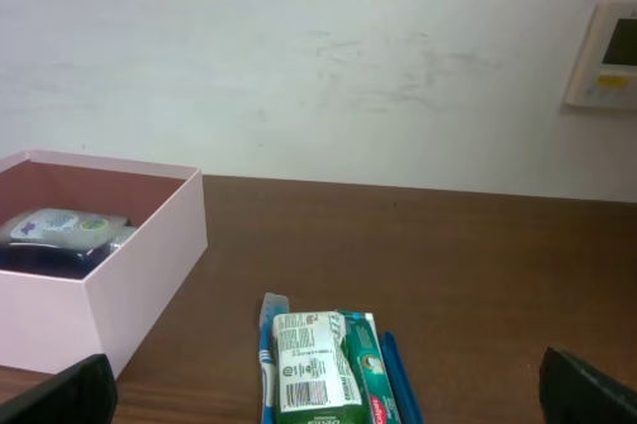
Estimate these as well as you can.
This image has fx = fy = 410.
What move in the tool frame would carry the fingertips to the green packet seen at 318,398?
Go 0.3 centimetres to the right, 13.1 centimetres down and 11.5 centimetres forward.
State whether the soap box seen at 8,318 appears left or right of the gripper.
I'd say left.
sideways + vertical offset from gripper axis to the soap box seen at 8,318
To line the gripper up with the soap box seen at 8,318 in its own frame, it should move 19.4 centimetres to the left and 8.9 centimetres down.
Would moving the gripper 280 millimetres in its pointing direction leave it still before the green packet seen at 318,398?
No
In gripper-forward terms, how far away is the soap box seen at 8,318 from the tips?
About 13.7 centimetres.
